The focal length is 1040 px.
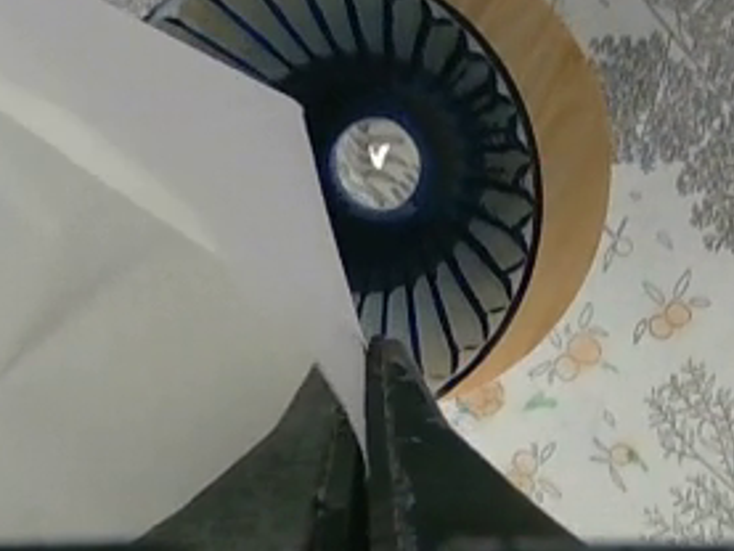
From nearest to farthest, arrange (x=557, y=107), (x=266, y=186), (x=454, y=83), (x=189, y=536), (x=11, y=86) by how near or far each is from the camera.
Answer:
1. (x=189, y=536)
2. (x=11, y=86)
3. (x=266, y=186)
4. (x=454, y=83)
5. (x=557, y=107)

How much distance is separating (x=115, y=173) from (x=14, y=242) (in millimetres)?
19

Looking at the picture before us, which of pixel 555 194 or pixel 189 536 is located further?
pixel 555 194

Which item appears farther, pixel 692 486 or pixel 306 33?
pixel 692 486

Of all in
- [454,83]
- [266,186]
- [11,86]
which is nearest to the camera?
[11,86]

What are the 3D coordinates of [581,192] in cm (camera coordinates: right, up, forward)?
(5.0, 1.9, 24.0)

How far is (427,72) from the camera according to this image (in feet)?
0.689

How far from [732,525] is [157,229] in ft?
1.043

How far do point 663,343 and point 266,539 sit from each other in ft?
1.079

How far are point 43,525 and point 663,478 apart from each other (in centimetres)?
31.0

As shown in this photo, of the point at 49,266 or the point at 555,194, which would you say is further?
the point at 555,194

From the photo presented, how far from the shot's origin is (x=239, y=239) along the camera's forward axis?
133 millimetres

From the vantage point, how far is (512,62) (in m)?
0.237

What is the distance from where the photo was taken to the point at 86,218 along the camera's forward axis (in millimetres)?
138

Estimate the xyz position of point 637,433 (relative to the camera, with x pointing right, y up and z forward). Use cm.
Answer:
(10.2, -5.9, 39.4)

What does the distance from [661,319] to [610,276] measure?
0.024 meters

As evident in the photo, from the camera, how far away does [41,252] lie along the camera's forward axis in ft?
0.445

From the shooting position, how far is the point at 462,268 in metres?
0.223

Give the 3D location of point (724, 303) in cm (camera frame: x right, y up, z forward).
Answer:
(13.0, -1.0, 37.7)

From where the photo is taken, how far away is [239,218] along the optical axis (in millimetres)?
137

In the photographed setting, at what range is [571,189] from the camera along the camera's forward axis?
240 millimetres

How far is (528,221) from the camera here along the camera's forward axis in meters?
0.196

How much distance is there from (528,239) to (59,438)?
98mm
